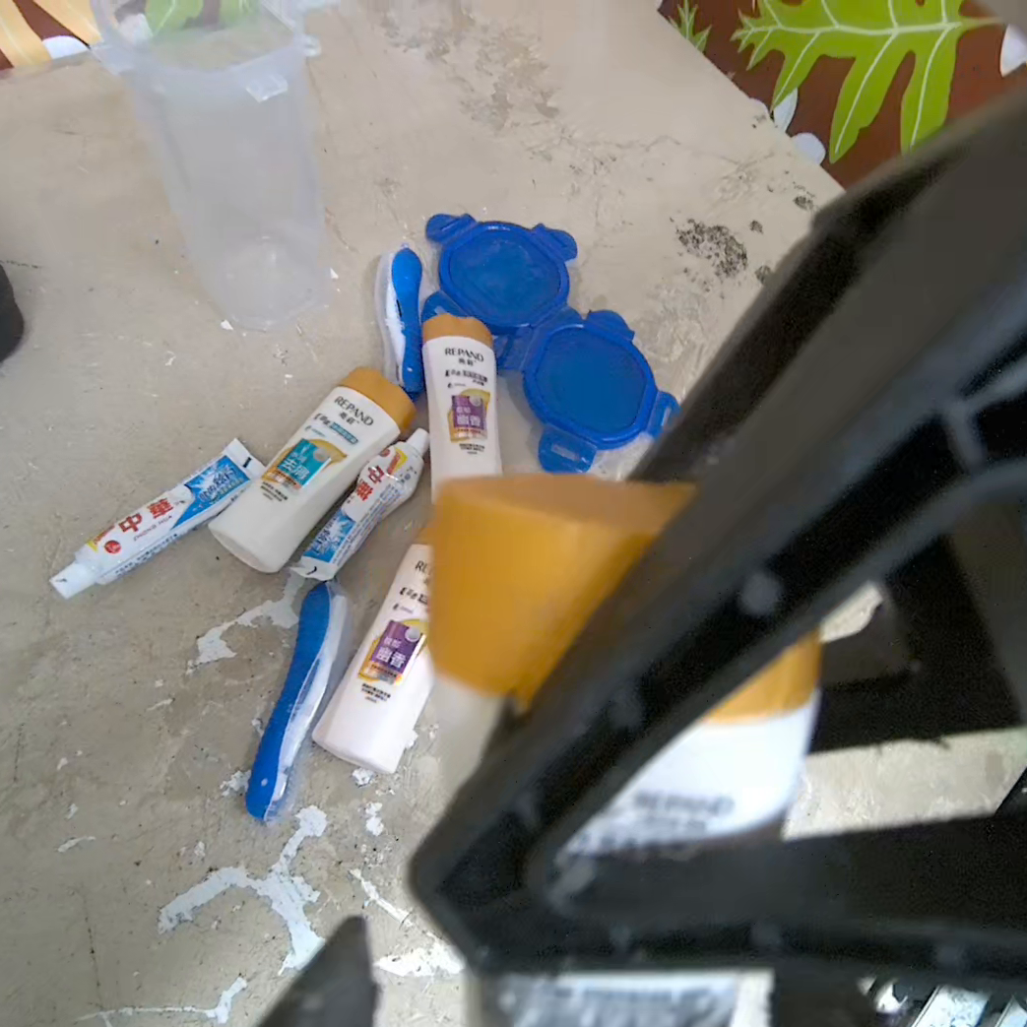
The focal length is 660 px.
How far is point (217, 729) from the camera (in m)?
0.300
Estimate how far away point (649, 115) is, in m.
0.543
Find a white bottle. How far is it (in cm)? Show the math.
Position in the image: (363, 412)
Edges: (236, 556), (394, 384)
Apparent size = √((394 - 236)² + (556 - 384)²) = 234 px
Physical size ≈ 12.0 cm
Distance = focal length × physical size / apparent size = 660 × 12.0 / 234 = 33.8 cm
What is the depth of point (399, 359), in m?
0.383
